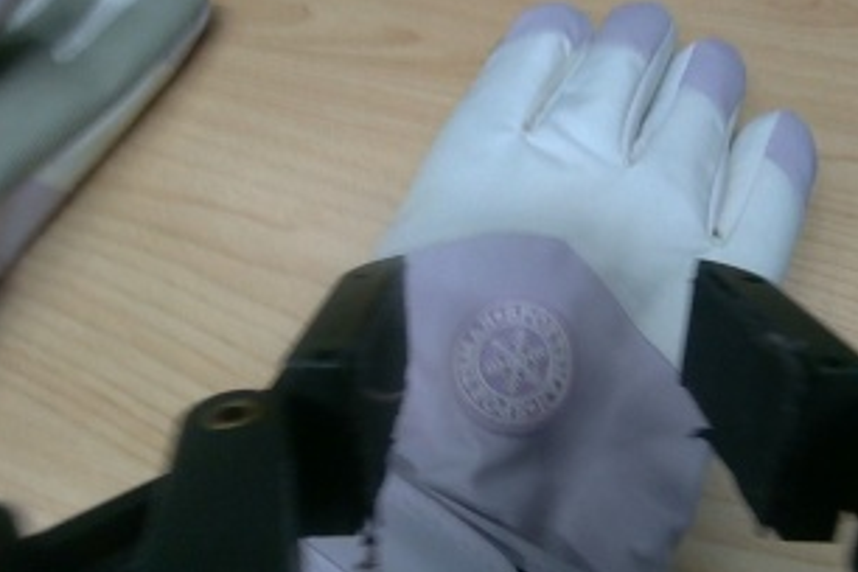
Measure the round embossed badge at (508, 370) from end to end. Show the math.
Real span ~ 2.6 cm
Edge pixels: (475, 408), (557, 317)
Apparent span = sqrt((557 - 475)**2 + (408 - 317)**2) = 122 px
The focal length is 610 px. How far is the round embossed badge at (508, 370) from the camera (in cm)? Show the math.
Distance = focal length * real span / apparent span = 610 * 2.6 / 122 = 13.0 cm
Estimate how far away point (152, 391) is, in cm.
18.3
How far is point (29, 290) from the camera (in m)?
0.202
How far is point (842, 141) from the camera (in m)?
0.208
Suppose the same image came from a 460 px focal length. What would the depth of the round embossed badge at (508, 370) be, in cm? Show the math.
Distance = focal length * real span / apparent span = 460 * 2.6 / 122 = 9.8 cm
